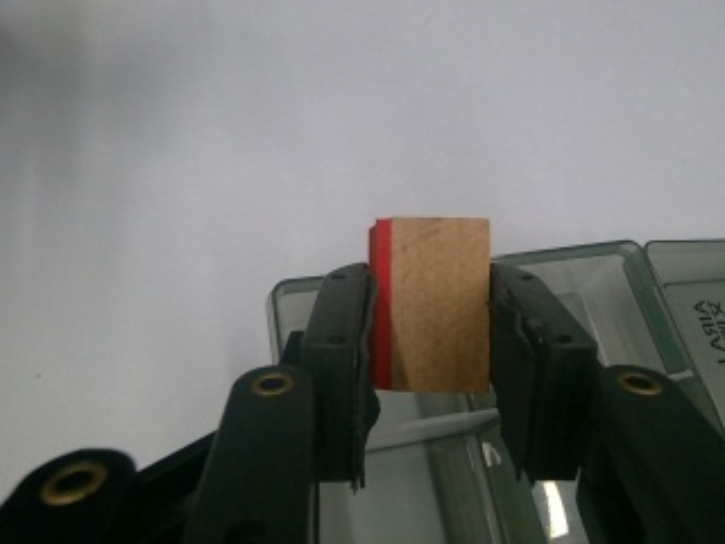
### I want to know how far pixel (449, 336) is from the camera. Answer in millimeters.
roughly 83 mm

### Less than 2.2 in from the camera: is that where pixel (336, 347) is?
no

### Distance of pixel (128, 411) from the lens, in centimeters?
roughly 17.3 cm

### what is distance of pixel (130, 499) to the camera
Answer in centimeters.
roughly 5.6 cm

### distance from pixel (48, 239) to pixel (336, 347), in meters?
roughly 0.177 m

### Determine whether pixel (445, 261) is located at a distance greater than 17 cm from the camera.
no

